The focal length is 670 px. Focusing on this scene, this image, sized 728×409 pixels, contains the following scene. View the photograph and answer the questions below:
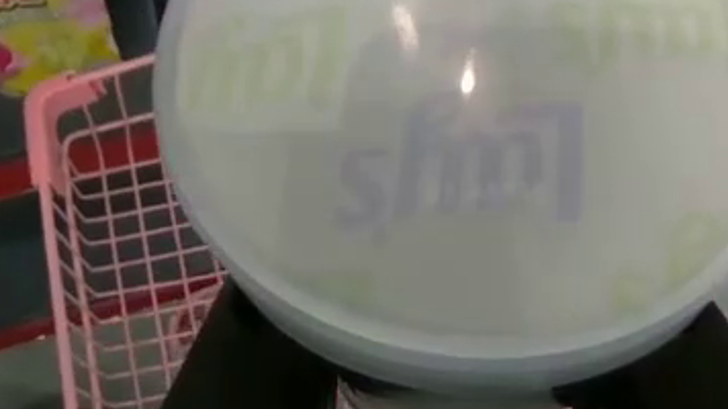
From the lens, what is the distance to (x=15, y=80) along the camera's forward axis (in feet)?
2.156

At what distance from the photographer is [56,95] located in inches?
18.19

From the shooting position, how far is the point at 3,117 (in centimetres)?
67.6

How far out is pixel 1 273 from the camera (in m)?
1.007
